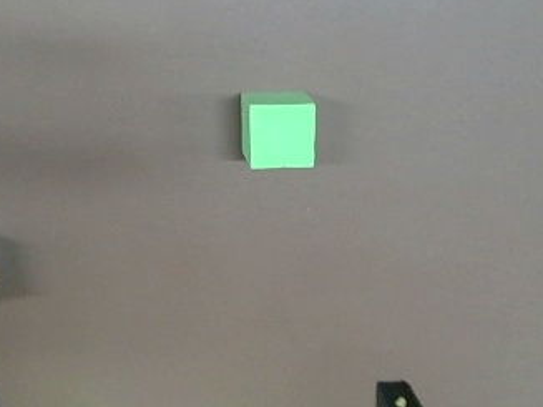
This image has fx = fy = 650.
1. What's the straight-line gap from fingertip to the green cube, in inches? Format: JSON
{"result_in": 16.5}
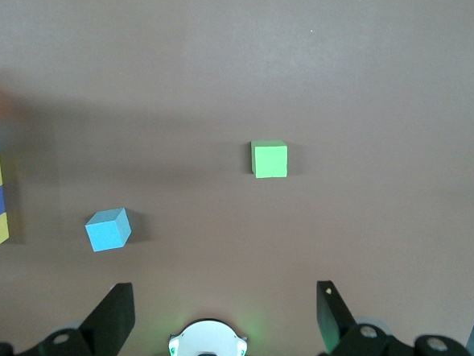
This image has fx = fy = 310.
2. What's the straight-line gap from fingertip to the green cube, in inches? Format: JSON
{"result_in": 16.4}
